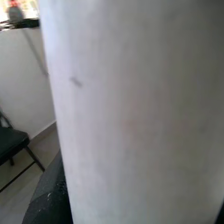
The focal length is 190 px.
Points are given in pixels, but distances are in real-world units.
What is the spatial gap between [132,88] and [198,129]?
0.022m

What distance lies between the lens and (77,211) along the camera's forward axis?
64 millimetres

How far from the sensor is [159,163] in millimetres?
57

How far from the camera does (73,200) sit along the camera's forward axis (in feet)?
0.210

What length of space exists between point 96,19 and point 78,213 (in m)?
0.060

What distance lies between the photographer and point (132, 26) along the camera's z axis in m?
0.047

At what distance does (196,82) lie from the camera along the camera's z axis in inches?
1.96

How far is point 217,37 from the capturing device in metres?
0.047

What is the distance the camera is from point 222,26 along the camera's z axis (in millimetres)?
47

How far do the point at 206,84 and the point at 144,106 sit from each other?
0.017 metres

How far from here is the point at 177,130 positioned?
53 millimetres

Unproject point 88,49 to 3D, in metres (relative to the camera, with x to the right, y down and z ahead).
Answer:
(-0.006, -0.016, 0.049)

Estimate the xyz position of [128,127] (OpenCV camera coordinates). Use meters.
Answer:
(0.005, 0.004, 0.054)

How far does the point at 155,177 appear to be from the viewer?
0.192 ft

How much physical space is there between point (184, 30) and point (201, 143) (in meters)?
0.031

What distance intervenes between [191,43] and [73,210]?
6.3 cm

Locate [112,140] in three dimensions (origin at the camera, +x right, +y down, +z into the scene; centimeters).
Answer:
(0.0, 0.8, 5.6)

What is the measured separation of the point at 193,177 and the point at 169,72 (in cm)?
3.3
